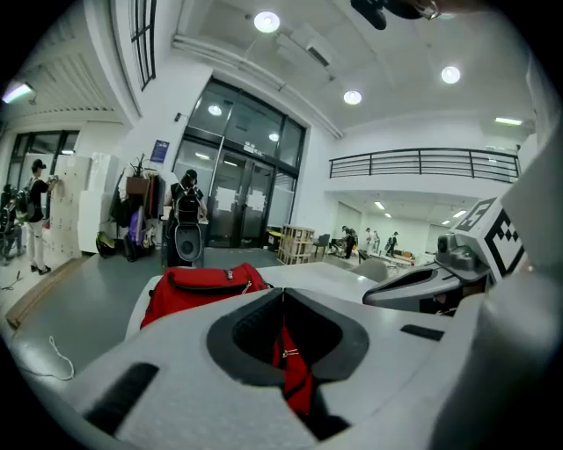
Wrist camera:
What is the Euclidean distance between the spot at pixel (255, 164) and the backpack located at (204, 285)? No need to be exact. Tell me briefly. Close to 3.7 m.
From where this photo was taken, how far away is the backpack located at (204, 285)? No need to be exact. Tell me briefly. Depth: 0.3 m.
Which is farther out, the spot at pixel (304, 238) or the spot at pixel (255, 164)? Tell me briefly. The farther one is the spot at pixel (255, 164).
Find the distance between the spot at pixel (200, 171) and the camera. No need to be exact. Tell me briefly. I'd estimate 2.7 m.
